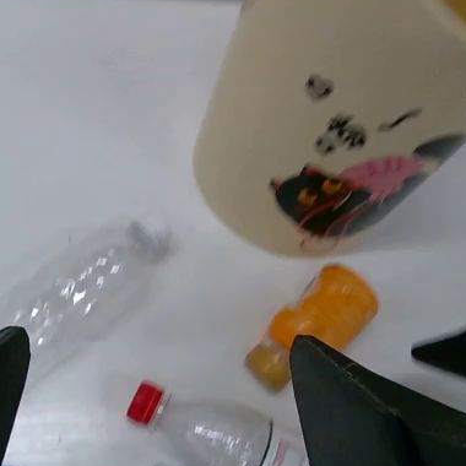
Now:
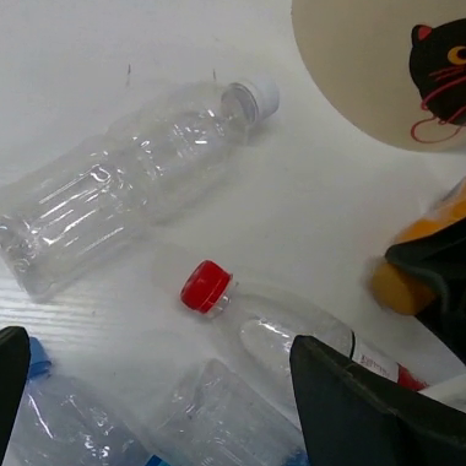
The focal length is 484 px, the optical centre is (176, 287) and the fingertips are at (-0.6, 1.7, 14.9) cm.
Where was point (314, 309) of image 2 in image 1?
[238, 407]
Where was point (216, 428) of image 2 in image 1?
out of view
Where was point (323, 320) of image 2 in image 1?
[247, 417]
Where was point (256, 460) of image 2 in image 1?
out of view
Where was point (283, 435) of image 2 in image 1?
out of view
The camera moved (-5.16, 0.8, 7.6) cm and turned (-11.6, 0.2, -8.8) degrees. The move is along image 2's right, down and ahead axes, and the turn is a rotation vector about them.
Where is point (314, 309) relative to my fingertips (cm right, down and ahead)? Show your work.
Same point in image 1: (238, 407)
Lens distortion: small
With the camera's turn undone = (238, 407) rotated by (11.6, -0.2, 8.8) degrees = (223, 315)
Parallax in x = 223 − 314 = -91 px
Pixels from centre = 223 − 176 = 47 px
Depth = (focal length × move right − pixels from centre × move ahead) ÷ parallax = (484 × (-5.16) − 47 × 7.6) ÷ (-91) = (-2497.44 − 357.2) ÷ (-91) = -2854.64 ÷ (-91) = 31.4 cm
Right of the camera = (x − centre x) × depth ÷ focal length = (314 − 176) × 31.4 ÷ 484 = 9.0 cm
Down from the camera = (y − centre y) × depth ÷ focal length = (309 − 287) × 31.4 ÷ 484 = 1.4 cm
From the fingertips = (right, down, depth) − fingertips = (9.0, 1.4, 31.4) − (-0.6, 1.7, 14.9) = (9.6, -0.3, 16.5) cm
Between the fingers? no
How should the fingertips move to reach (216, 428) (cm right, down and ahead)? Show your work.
Same point in image 1: out of view, so can't triangulate
Depth ≈ 31.8 cm
Right of the camera = (x − centre x) × depth ÷ focal length = (216 − 176) × 31.8 ÷ 484 = 2.6 cm
Down from the camera = (y − centre y) × depth ÷ focal length = (428 − 287) × 31.8 ÷ 484 = 9.3 cm
From the fingertips = (right, down, depth) − fingertips = (2.6, 9.3, 31.8) − (-0.6, 1.7, 14.9) = (3.2, 7.6, 16.9) cm
Between the fingers? no
